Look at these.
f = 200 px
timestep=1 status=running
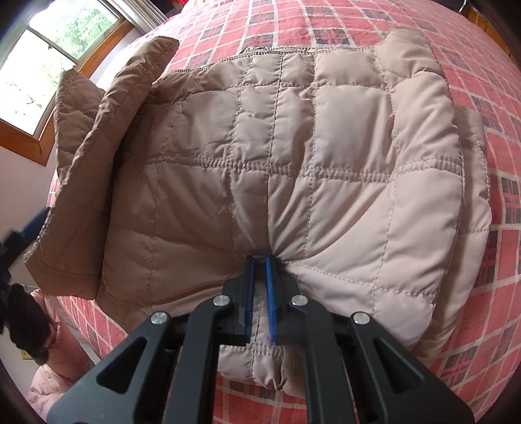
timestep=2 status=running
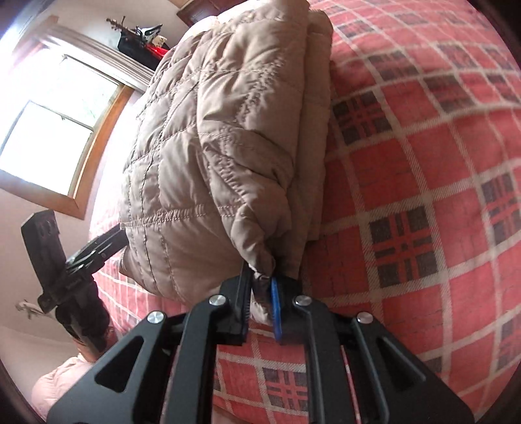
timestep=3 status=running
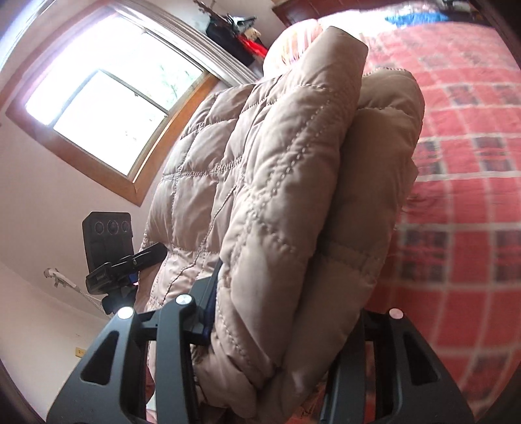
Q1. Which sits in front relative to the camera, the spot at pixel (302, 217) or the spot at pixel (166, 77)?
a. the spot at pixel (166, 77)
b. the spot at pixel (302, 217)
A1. b

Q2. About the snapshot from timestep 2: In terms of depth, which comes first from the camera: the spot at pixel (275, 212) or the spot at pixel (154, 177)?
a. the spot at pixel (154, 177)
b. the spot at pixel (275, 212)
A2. b

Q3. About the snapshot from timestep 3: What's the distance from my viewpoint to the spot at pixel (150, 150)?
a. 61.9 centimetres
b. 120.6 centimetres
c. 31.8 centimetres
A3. b

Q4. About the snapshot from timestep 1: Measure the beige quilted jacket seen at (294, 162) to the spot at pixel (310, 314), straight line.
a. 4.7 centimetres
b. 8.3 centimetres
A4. b

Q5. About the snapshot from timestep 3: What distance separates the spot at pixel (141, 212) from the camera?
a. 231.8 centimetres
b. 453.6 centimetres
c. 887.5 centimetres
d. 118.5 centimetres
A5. d

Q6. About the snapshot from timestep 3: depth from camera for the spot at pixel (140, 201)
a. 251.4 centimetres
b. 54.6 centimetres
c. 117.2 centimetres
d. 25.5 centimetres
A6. c

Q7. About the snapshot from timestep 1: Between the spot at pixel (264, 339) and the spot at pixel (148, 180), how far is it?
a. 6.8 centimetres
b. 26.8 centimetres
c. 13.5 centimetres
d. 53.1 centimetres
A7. c

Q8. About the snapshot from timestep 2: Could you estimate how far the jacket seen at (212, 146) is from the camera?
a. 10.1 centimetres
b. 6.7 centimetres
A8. a

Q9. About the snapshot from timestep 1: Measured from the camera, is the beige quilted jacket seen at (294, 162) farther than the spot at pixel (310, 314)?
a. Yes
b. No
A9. a

